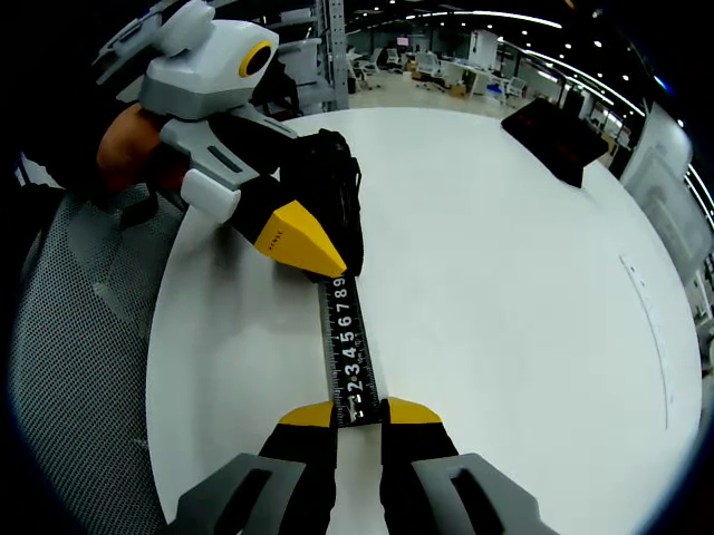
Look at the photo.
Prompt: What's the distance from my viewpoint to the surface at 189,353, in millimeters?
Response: 138 mm

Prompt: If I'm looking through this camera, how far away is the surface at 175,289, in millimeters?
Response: 169 mm

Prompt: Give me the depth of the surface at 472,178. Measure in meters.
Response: 0.24 m

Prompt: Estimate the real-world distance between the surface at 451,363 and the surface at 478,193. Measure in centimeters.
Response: 19 cm

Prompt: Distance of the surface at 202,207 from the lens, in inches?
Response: 4 in

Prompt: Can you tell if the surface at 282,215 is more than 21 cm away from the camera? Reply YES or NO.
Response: NO

